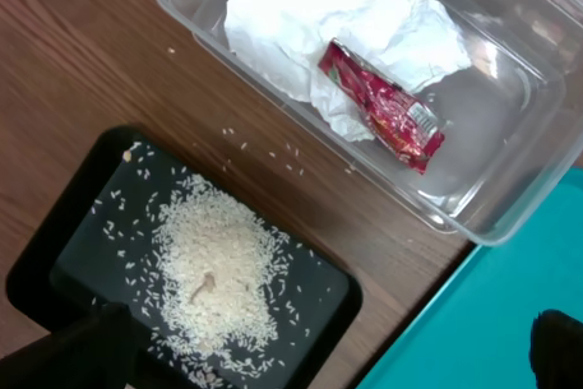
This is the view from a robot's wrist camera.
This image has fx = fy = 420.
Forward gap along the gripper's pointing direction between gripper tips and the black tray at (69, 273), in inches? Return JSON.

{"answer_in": 9.5}

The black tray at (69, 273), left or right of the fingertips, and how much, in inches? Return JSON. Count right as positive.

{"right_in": -10.1}

